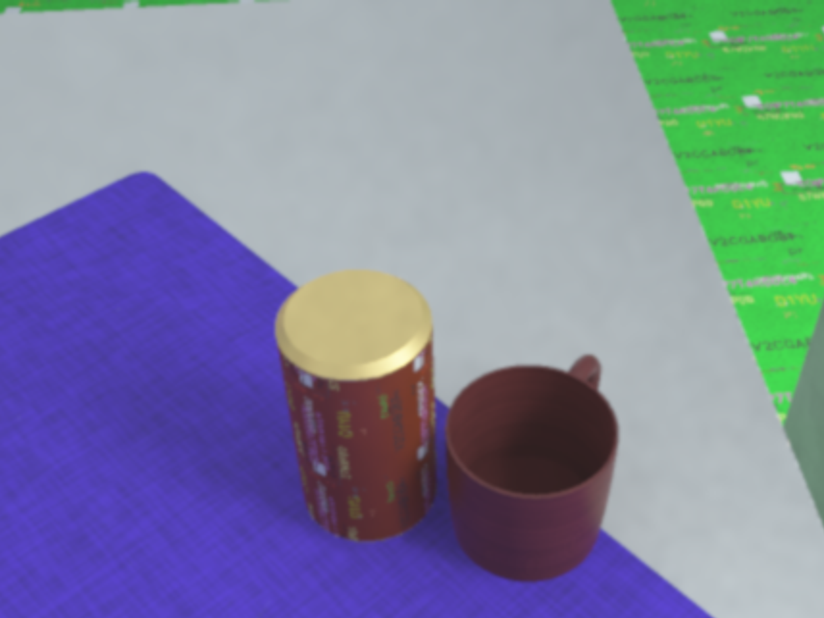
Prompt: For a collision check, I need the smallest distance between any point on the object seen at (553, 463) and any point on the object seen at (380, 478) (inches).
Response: 0.3 inches

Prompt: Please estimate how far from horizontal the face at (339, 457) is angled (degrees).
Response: 90 degrees

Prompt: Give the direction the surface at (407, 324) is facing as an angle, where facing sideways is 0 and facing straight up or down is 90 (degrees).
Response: 89 degrees

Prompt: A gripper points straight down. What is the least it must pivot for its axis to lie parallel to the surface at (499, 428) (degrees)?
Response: 2 degrees

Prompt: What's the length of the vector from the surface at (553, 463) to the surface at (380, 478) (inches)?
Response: 4.1 inches

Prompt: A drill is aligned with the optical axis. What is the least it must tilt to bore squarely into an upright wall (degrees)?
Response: 44 degrees

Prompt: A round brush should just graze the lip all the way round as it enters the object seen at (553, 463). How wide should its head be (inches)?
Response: 2.9 inches

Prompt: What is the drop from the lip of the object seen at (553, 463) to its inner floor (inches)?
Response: 2.5 inches

